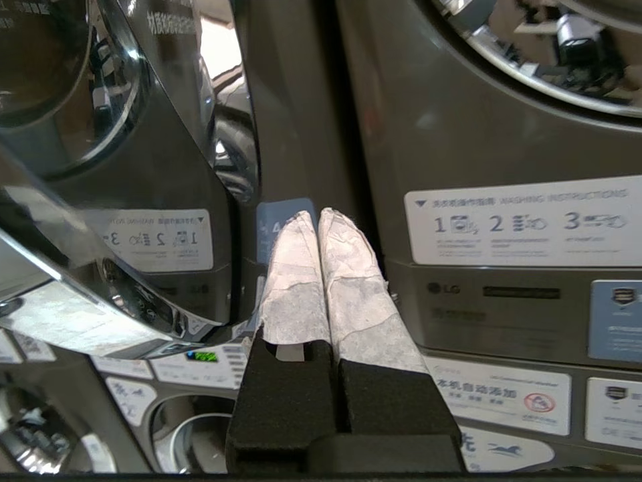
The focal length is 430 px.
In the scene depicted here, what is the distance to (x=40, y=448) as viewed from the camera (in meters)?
1.24

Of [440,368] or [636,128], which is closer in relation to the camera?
[636,128]

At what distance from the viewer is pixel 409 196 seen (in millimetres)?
507

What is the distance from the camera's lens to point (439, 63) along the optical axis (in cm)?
43.3

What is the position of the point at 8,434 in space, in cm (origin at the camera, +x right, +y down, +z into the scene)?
(-98.1, 60.7, 128.0)

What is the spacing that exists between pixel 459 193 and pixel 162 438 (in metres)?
0.87

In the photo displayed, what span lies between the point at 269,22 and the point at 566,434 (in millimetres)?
621

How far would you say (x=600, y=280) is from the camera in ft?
1.55

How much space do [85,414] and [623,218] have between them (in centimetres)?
117.7

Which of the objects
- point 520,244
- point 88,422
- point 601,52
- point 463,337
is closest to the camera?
point 601,52

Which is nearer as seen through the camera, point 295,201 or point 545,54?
point 545,54

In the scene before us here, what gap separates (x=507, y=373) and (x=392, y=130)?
338 mm

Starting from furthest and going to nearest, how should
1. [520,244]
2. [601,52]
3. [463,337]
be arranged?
1. [463,337]
2. [520,244]
3. [601,52]

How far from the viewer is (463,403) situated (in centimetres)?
62.5

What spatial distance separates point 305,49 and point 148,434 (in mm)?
911

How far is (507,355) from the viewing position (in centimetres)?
55.9

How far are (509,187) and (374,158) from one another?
145mm

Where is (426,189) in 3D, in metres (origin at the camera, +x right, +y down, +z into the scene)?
(0.115, -0.057, 0.496)

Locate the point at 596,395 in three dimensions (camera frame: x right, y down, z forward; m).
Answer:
(0.321, 0.181, 0.542)

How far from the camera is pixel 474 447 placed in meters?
0.66

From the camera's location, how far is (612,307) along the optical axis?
48.3 centimetres

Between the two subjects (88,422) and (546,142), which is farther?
(88,422)

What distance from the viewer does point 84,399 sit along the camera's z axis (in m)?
1.03
